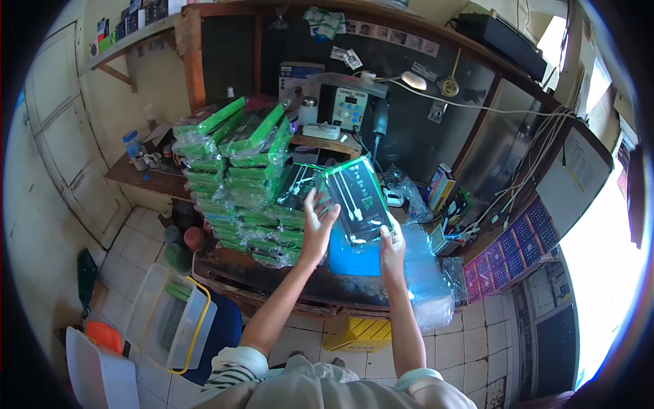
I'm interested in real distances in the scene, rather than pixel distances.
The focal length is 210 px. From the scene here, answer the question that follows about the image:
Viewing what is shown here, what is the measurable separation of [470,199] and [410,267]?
356 millimetres

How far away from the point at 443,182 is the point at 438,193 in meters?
0.067

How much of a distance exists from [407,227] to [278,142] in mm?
547

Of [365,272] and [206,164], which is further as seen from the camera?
[365,272]

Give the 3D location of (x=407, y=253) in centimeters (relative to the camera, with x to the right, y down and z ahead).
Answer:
(28.8, 19.5, 67.0)

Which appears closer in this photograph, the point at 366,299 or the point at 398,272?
the point at 398,272

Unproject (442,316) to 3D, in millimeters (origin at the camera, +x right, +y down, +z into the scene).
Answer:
(380, 383, 513)

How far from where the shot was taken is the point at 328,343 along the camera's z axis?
973mm

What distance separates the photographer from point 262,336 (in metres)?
0.308

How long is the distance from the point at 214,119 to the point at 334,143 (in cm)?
30.4

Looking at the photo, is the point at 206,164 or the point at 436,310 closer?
the point at 206,164

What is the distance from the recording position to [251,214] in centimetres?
51.5

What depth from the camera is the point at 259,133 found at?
38.1 cm

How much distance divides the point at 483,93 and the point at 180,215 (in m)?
1.875

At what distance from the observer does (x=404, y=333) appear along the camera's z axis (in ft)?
1.063

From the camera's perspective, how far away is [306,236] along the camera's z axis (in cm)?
37.4

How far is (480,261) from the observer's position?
0.535 m

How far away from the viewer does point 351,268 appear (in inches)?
24.27

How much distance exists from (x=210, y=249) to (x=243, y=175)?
1.141 feet

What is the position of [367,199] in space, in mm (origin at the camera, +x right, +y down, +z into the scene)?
(84, 4, 404)

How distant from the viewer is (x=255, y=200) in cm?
43.8
